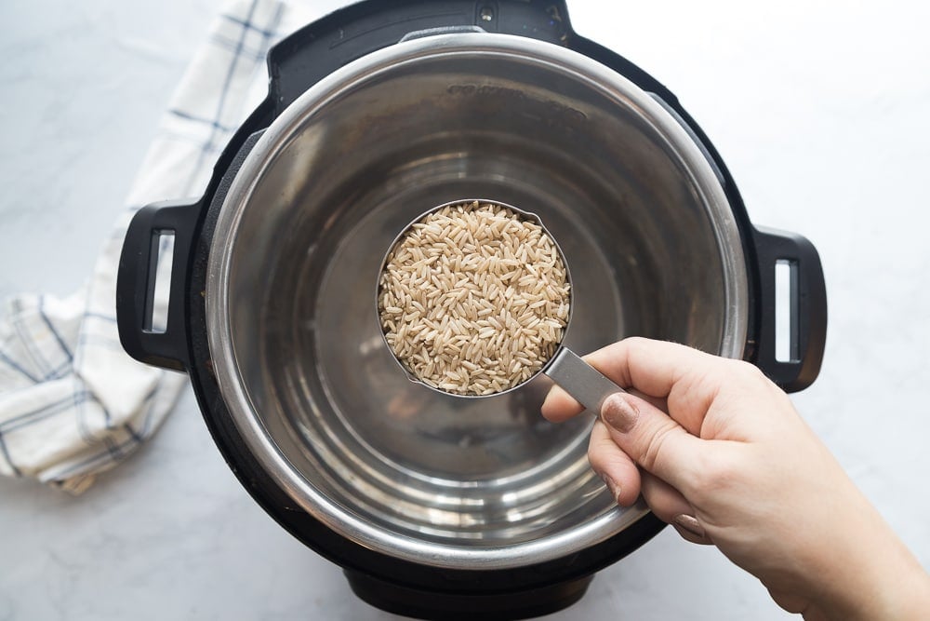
The point at (637, 348) lies at roughly thirty-four centimetres from the camera.
The pot rim at (265, 163) has a depth from the camera of thirty-five centimetres.
The Euclidean distance from the stainless steel inner pot at (348, 230) to the pot handle at (142, 283) measures twelve centimetres.
Going straight from the pot rim at (265, 163) to the measuring cup at (561, 358) covers fifteen centimetres.
Of the pot handle at (142, 283) and the stainless steel inner pot at (348, 230), the shallower in depth is the pot handle.
